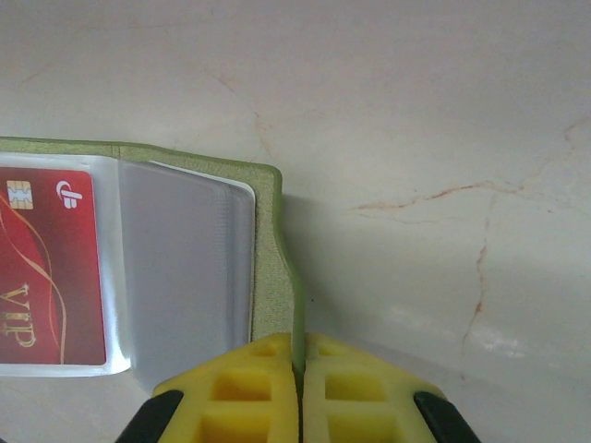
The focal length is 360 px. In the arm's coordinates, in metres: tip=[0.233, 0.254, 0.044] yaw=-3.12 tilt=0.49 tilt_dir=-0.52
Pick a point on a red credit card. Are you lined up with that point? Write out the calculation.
Red credit card: at (50, 281)
Spot straight below the gripper: (337, 303)
Gap right in the image ≈ -0.112 m
Gap up in the image ≈ -0.004 m
Image right, in the arm's axes = (cos(yaw), sin(yaw)) = (cos(-3.12), sin(-3.12)) = (-1.000, -0.022)
Image up, in the arm's axes = (-sin(yaw), cos(yaw)) = (0.022, -1.000)
Move = gap right · image right + gap up · image up = -0.112 · (-1.000, -0.022) + (-0.004) · (0.022, -1.000) = (0.112, 0.006) m
New position = tip + move = (0.233, 0.254) + (0.112, 0.006) = (0.345, 0.260) m
Distance to move = √(0.112² + 0.006²) = 0.112 m
Lined up (within 0.02 m)? 0.112 ≥ 0.02, so no
